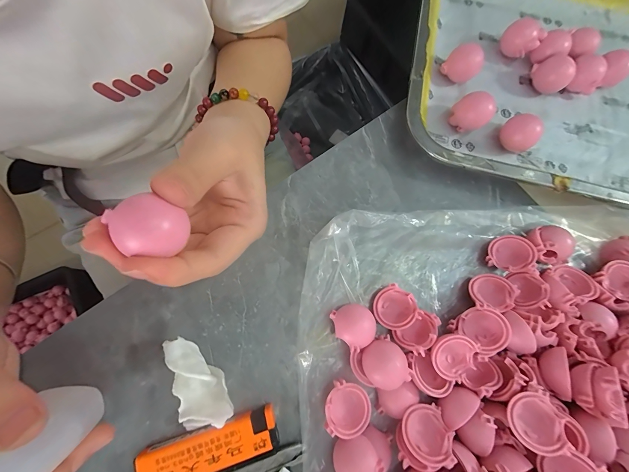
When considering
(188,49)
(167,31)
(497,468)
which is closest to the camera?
(497,468)

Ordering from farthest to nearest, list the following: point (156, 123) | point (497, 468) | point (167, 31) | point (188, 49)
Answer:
point (156, 123) > point (188, 49) > point (167, 31) > point (497, 468)

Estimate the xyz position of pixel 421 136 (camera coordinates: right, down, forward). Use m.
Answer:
(0.085, -0.078, 0.215)

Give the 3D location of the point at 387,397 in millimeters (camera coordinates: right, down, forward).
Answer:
(48, 106, 179)

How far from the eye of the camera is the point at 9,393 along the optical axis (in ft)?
0.376

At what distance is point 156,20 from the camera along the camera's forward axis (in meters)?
0.191

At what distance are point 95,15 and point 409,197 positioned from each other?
24.8cm

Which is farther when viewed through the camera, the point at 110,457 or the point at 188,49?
the point at 188,49

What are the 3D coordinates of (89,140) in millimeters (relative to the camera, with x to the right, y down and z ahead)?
(-207, -88, 251)

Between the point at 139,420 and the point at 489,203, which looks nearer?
the point at 139,420

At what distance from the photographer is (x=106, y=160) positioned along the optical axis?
0.285 metres

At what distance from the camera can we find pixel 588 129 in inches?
9.81

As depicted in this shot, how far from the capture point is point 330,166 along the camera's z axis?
0.747 ft

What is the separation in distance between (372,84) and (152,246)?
36.86 inches

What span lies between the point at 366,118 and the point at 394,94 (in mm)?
111

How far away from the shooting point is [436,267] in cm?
21.4

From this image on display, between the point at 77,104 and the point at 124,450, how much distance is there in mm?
244

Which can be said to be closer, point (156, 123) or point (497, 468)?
point (497, 468)

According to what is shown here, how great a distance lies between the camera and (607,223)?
0.224 meters

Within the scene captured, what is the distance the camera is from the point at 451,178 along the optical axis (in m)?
0.232

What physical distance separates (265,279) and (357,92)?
87.7cm

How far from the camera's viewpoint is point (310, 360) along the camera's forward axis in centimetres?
18.6

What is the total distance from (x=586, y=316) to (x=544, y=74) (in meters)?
0.207
